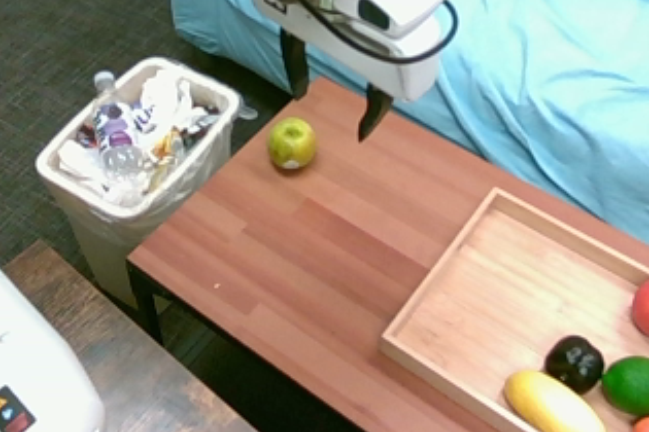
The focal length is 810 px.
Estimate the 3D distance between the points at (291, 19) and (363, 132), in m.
0.13
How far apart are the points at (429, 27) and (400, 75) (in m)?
0.05
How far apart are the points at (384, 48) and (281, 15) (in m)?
0.13
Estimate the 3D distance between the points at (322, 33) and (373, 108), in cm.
8.7
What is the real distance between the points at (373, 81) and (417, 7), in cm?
10.8
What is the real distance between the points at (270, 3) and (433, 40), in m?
0.17
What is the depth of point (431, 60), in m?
0.70
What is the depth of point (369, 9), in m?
0.67
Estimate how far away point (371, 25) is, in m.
0.68
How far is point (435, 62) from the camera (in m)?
0.71
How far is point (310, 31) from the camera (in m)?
0.77
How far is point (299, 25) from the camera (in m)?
0.78
